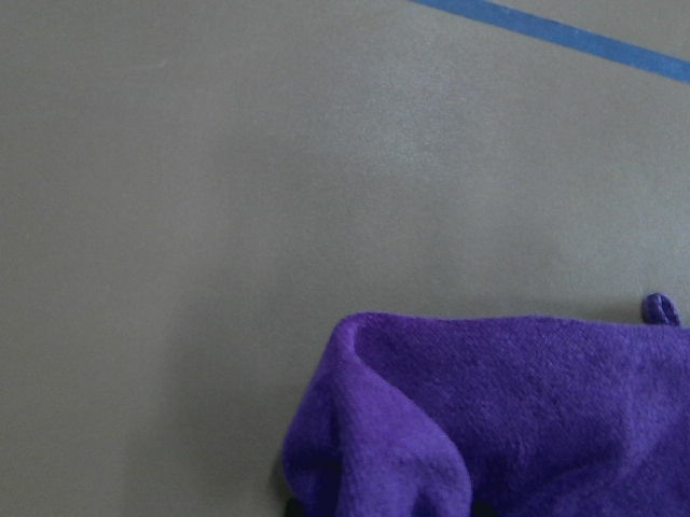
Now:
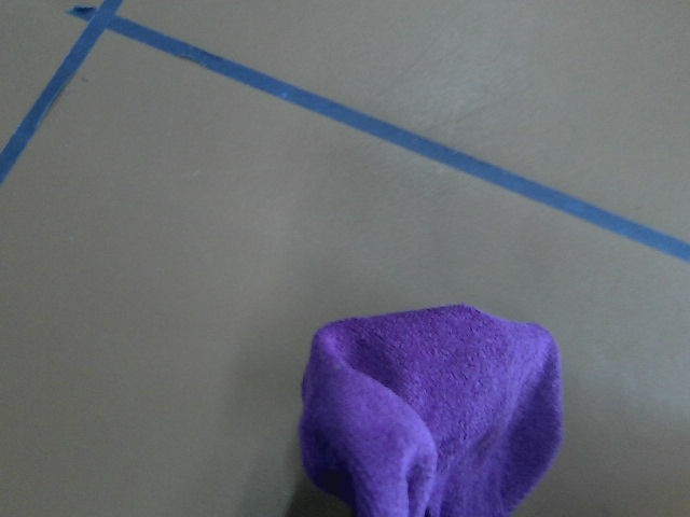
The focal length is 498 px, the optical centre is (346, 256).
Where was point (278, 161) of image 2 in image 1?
[272, 37]
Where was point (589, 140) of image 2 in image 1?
out of view
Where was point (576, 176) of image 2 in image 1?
[663, 26]
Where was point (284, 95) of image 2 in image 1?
out of view
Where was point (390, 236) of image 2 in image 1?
[437, 122]
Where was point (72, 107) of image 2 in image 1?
out of view
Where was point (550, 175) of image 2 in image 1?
[630, 27]
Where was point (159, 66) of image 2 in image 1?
out of view
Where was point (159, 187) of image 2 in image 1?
[111, 87]
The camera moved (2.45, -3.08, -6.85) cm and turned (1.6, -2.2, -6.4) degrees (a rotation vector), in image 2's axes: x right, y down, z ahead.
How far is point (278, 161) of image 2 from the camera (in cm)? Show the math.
In image 1: (272, 37)
Lens distortion: small
With the camera's turn undone = (272, 37) rotated by (-1.6, 2.2, 6.4) degrees = (316, 49)
Shift in y = 49 - 161 = -112 px
Pixels from centre = 49 - 256 = -207 px
Depth = (focal length × move down - pixels from centre × move ahead) / shift = (498 × (-3.08) - (-207) × (-6.85)) / (-112) = (-1533.84 - 1417.95) / (-112) = -2951.79 / (-112) = 26.4 cm
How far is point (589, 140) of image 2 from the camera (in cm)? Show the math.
In image 1: out of view, so can't triangulate
Depth ≈ 27.9 cm
